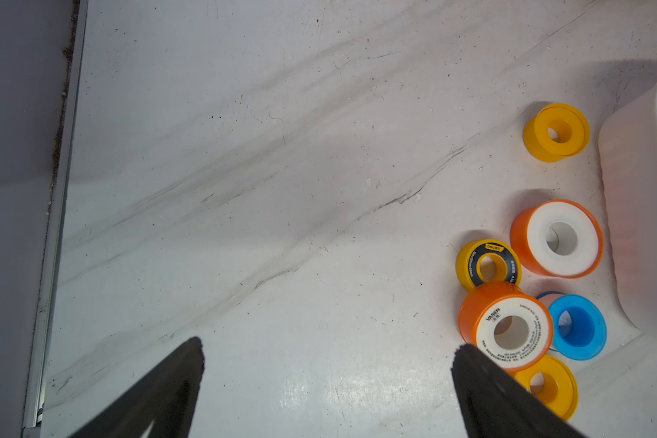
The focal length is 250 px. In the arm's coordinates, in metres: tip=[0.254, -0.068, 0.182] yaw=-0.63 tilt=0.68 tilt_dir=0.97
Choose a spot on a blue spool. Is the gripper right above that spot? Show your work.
Blue spool: pixel (582, 344)
Spot straight below the gripper: (341, 305)
Error right in the image ≈ 0.224 m
Error up in the image ≈ -0.030 m
Image right, in the arm's axes = (cos(yaw), sin(yaw)) = (cos(-0.63), sin(-0.63)) = (0.808, -0.589)
Image up, in the arm's axes = (-sin(yaw), cos(yaw)) = (0.589, 0.808)
Move = error right × image right + error up × image up = 0.224 × (0.808, -0.589) + (-0.030) × (0.589, 0.808) = (0.163, -0.156) m
Target = tip + move = (0.254, -0.068) + (0.163, -0.156) = (0.417, -0.224) m
Length of the move = √(0.163² + (-0.156)²) = 0.226 m
Lined up (within 0.02 m)? 0.226 ≥ 0.02, so no
